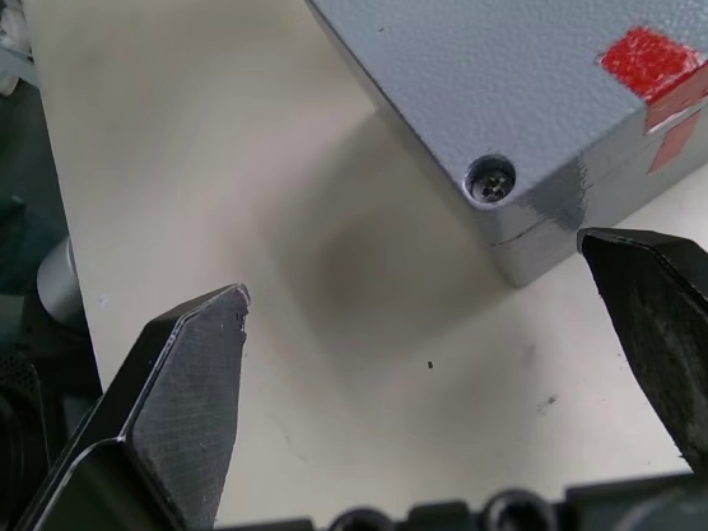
Could you estimate how far point column 150, row 359 is from the camera?
=> 2.8 in.
Estimate the real-world distance between point column 473, row 198 and point column 647, row 520.
=> 1.8 in.
how far point column 54, row 349 from point column 162, row 9
=> 8.3 in.
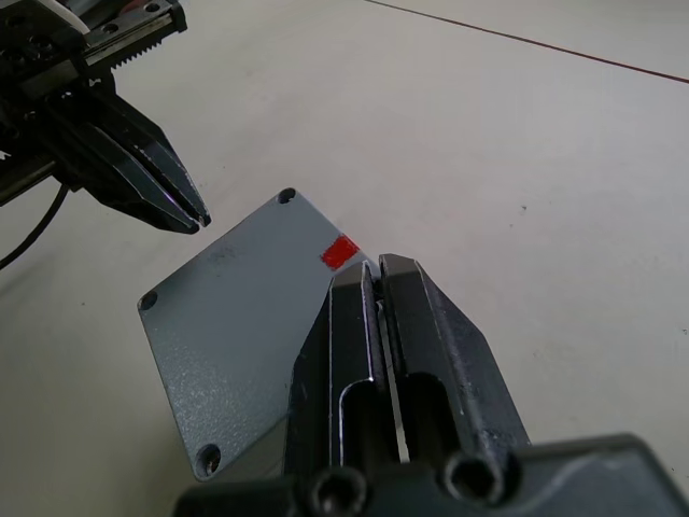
Could you estimate how far point column 420, row 311 is from the camera?
=> 2.9 in.
Estimate the real-world distance between point column 273, row 276 and point column 644, row 239.
=> 5.6 in.
how far point column 174, row 175 from point column 420, row 311
=> 4.1 in.
